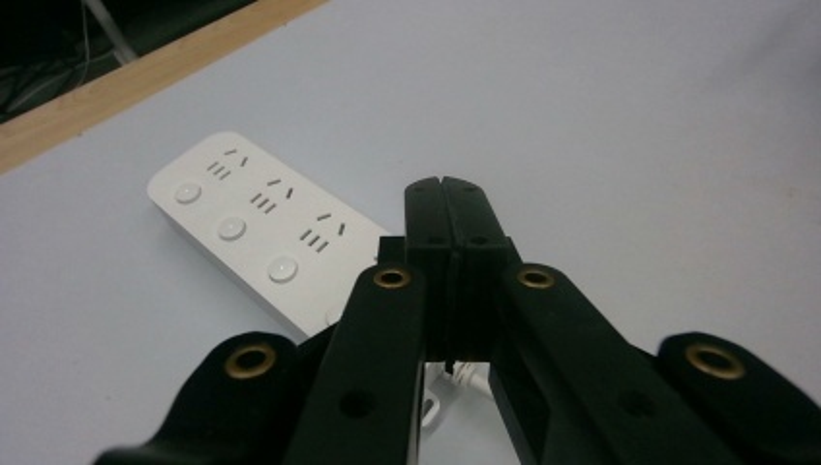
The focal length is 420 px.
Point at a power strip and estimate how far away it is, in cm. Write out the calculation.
Pixel: (258, 227)
Edge pixels: (230, 269), (296, 174)
Span in the image = √((296 − 230)² + (269 − 174)²) = 116 px
True span ≈ 6.8 cm
Depth = focal length × true span / span in the image = 420 × 6.8 / 116 = 24.6 cm
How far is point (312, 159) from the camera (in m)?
0.303
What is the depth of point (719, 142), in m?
0.291
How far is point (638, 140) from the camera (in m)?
0.297
